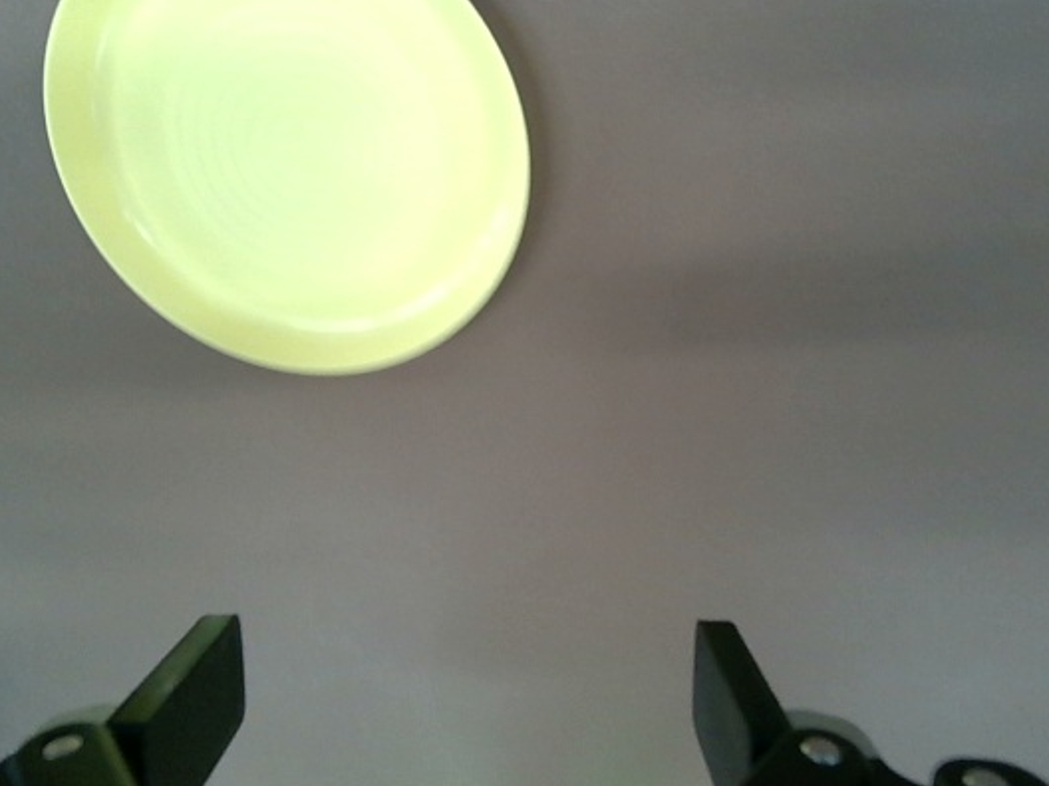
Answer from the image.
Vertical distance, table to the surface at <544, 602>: 0.0 in
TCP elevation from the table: 7.6 in
